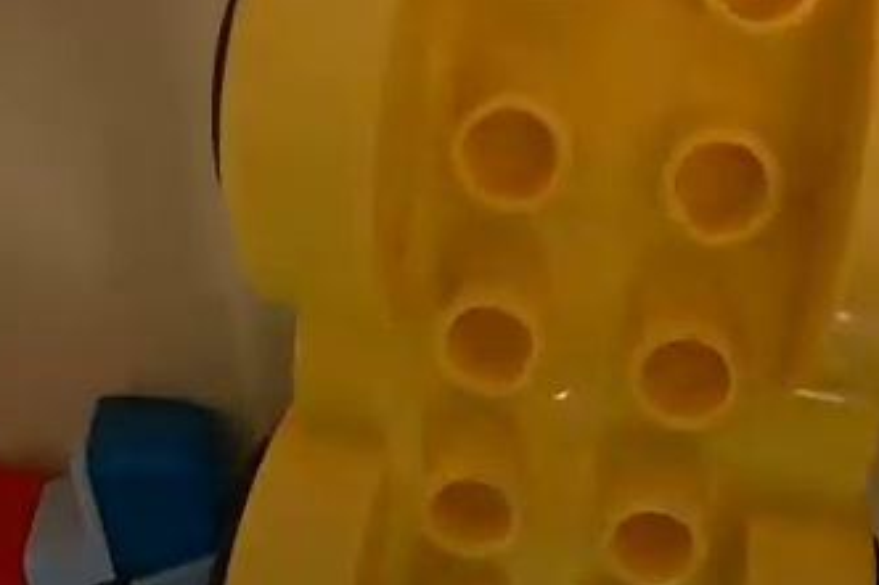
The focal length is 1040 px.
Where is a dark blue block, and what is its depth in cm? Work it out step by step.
Position in the image: (154, 448)
Edges: (92, 492), (226, 477)
Size in pixels = √((226 - 92)² + (492 - 477)²) = 135 px
Real size ≈ 1.3 cm
Distance = focal length · real size / size in pixels = 1040 · 1.3 / 135 = 10.0 cm
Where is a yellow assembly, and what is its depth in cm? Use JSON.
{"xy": [626, 138], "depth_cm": 8.0}
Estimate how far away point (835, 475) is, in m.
0.09
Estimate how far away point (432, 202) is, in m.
0.08
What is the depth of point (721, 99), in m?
0.08
